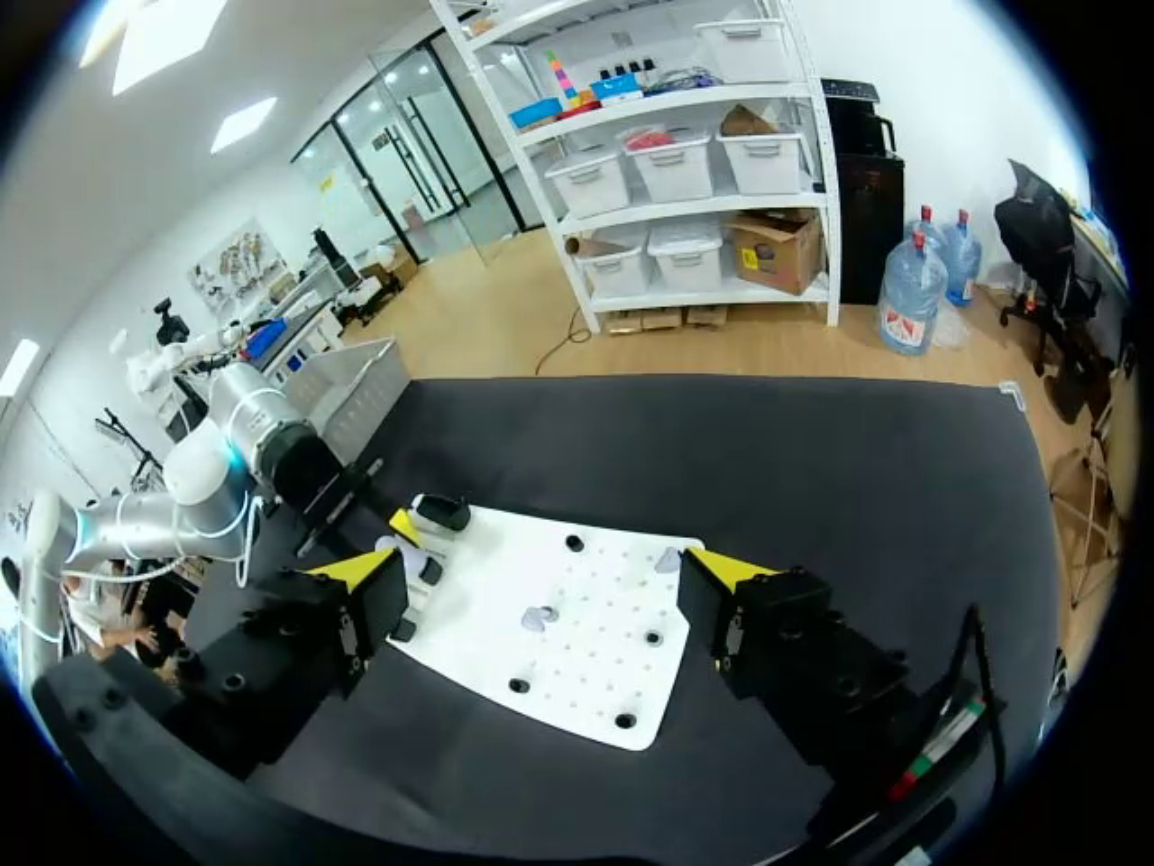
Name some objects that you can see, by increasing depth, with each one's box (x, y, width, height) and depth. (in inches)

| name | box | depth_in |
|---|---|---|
| white perforated board | [393, 507, 308, 244] | 9.6 |
| white plastic basket | [283, 337, 126, 128] | 20.3 |
| white storage bin | [719, 134, 83, 61] | 36.0 |
| white storage bin | [626, 130, 88, 72] | 42.1 |
| white metal shelf | [557, 177, 269, 58] | 43.2 |
| cardboard box | [728, 209, 96, 87] | 45.0 |
| white storage bin | [545, 146, 84, 72] | 48.3 |
| white storage bin | [647, 222, 76, 72] | 53.1 |
| white metal shelf | [591, 272, 238, 42] | 55.0 |
| white storage bin | [575, 226, 78, 72] | 61.1 |
| cardboard box | [687, 305, 41, 22] | 61.3 |
| cardboard box | [642, 307, 41, 23] | 65.3 |
| cardboard box | [604, 310, 38, 24] | 68.3 |

